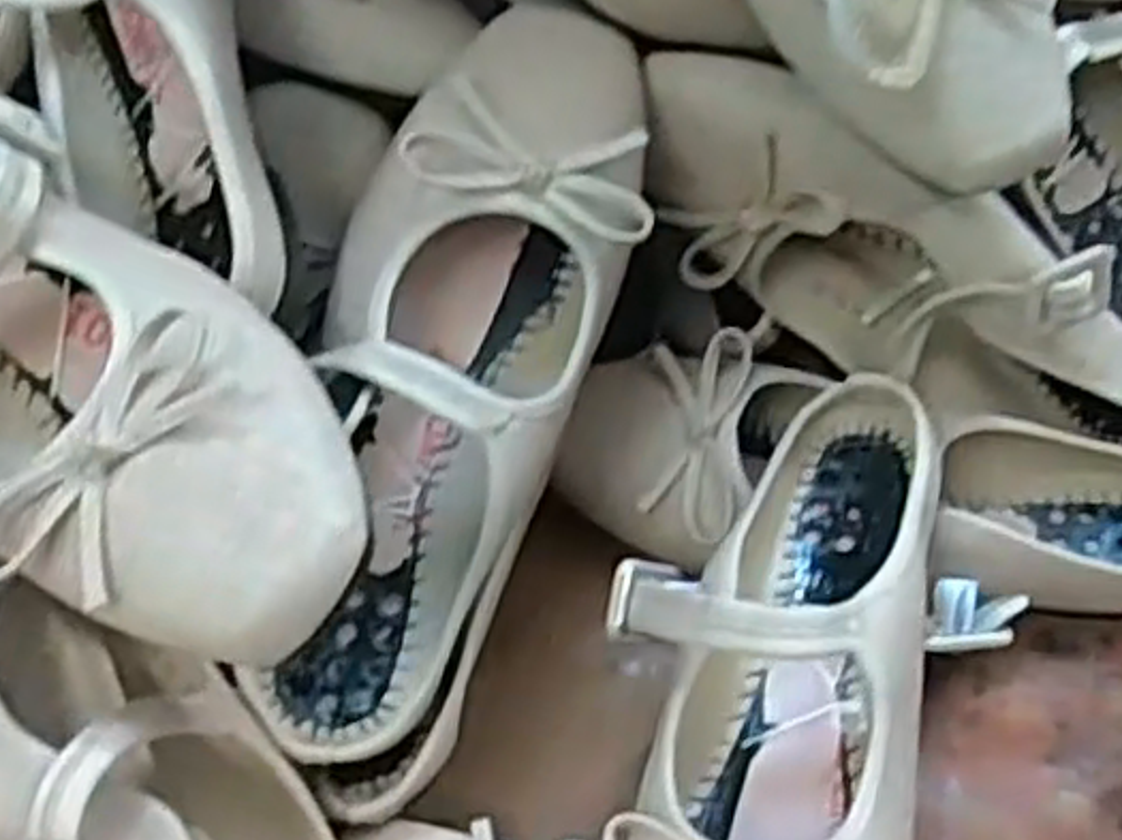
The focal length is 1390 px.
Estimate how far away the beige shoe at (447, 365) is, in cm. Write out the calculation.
Opposite edges: (581, 11), (294, 766)
Actual span parallel to the image plane ≈ 25.1 cm
Apparent span = √((581 - 294)² + (766 - 11)²) = 808 px
Depth = focal length · actual span / apparent span = 1390 · 25.1 / 808 = 43.2 cm
